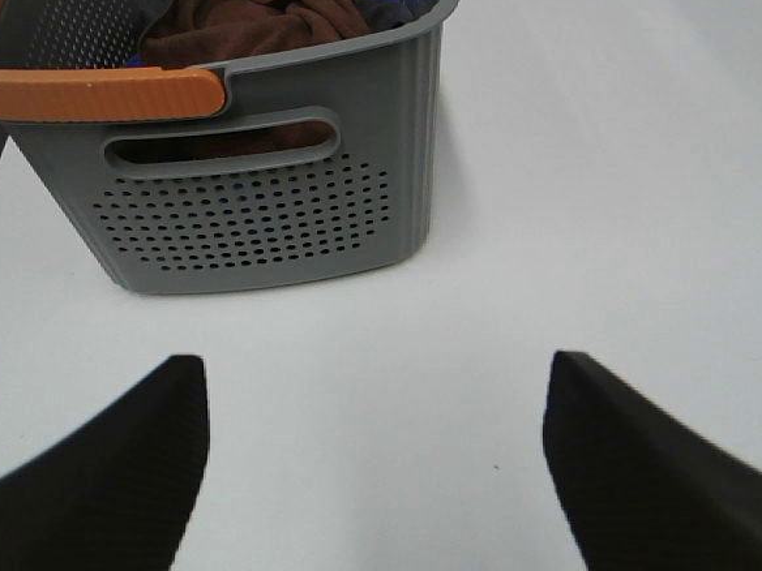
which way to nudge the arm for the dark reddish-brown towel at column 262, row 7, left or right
Left.
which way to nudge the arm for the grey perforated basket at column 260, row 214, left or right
Left.
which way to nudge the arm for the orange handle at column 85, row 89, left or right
Left.
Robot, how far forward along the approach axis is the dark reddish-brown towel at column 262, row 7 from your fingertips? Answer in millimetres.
About 422 mm.
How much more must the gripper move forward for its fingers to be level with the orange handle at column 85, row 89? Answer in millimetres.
About 202 mm.
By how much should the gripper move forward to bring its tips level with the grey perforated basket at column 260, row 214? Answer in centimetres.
About 26.1 cm.
